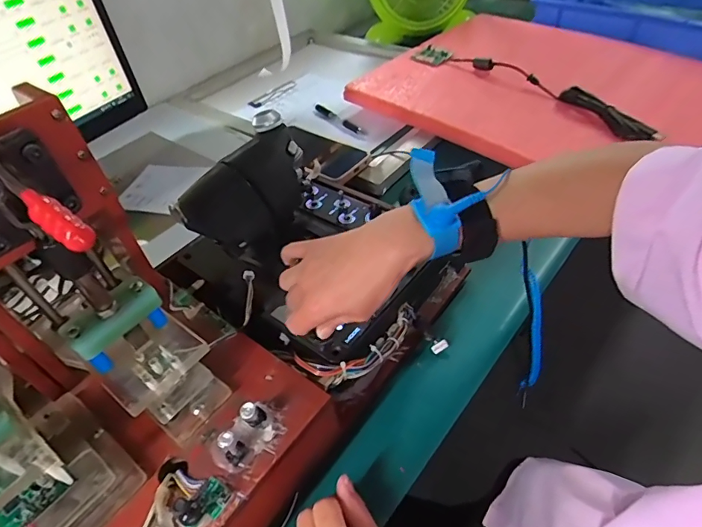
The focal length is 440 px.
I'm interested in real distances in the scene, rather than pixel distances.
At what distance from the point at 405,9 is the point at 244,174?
0.706 m

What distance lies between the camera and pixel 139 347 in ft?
1.066

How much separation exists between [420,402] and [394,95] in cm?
50.5

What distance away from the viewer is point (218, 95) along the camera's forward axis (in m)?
0.839

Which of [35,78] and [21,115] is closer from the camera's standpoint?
[21,115]

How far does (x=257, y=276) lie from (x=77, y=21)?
441 millimetres

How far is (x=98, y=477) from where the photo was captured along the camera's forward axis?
0.932 feet

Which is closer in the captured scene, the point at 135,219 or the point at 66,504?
the point at 66,504

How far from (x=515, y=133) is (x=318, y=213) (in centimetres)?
38.5

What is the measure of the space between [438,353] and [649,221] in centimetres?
21.6

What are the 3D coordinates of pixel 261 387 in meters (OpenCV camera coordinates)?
(-0.069, 0.095, 0.341)

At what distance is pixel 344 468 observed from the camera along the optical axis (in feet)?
1.208

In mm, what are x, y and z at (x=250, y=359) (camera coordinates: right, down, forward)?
(-82, 78, 359)

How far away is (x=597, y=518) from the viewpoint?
0.421 meters

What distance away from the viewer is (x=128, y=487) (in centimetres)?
29.1

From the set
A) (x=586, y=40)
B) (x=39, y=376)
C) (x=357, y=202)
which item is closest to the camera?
(x=39, y=376)

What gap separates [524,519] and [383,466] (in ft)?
0.738

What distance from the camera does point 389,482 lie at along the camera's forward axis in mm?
358

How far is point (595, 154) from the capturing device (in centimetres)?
32.1

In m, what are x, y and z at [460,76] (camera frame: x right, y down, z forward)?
(0.188, -0.321, 0.761)

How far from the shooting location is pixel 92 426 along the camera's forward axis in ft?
1.051

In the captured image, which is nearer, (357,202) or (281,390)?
(281,390)

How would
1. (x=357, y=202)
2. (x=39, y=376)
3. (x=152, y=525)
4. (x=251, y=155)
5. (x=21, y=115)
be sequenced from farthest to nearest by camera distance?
(x=357, y=202) → (x=251, y=155) → (x=39, y=376) → (x=152, y=525) → (x=21, y=115)
